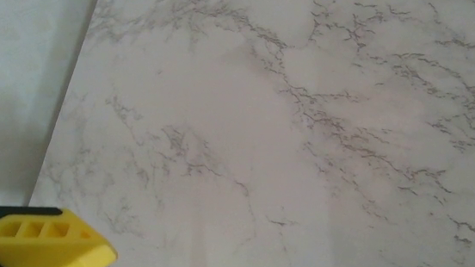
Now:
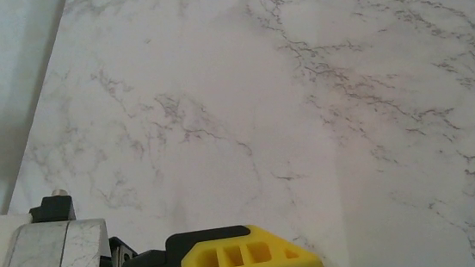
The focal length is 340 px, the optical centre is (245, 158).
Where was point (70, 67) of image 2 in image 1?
[87, 90]
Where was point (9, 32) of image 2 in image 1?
[35, 53]
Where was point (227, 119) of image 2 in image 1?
[227, 157]
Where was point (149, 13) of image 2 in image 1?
[162, 45]
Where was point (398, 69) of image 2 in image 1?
[393, 124]
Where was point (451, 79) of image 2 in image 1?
[444, 140]
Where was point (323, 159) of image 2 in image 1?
[316, 208]
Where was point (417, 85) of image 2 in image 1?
[411, 143]
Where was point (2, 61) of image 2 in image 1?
[26, 80]
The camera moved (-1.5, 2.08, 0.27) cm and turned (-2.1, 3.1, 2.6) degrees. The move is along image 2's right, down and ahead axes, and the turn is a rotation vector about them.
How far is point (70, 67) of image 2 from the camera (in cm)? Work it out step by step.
Same point in image 1: (87, 90)
Lens distortion: small
Without the rotation = (87, 90) rotated by (2.1, -3.1, -2.6) degrees = (59, 83)
Parallax in y = 83 - 67 = 16 px
Pixels from centre = 83 - 158 = -75 px
Depth = (focal length * move down - pixels from centre * move ahead) / parallax = (340 * 2.08 - (-75) * 0.27) / 16 = (707.2 - (-20.25)) / 16 = 727.45 / 16 = 45.5 cm
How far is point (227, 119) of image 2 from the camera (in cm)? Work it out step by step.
Same point in image 1: (227, 157)
Lens distortion: small
Without the rotation = (227, 157) rotated by (2.1, -3.1, -2.6) degrees = (208, 146)
Parallax in y = 146 - 119 = 27 px
Pixels from centre = 146 - 158 = -12 px
Depth = (focal length * move down - pixels from centre * move ahead) / parallax = (340 * 2.08 - (-12) * 0.27) / 27 = (707.2 - (-3.24)) / 27 = 710.44 / 27 = 26.3 cm
